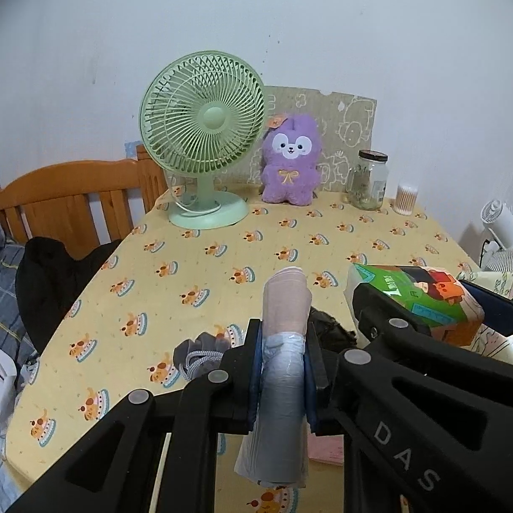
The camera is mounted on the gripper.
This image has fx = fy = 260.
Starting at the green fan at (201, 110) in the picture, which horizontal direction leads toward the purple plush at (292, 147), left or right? right
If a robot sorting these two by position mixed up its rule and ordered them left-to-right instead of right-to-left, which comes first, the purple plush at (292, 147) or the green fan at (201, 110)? the green fan
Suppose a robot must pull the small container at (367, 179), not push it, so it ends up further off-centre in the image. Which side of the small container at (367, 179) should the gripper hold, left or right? right
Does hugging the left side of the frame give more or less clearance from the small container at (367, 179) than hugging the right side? more
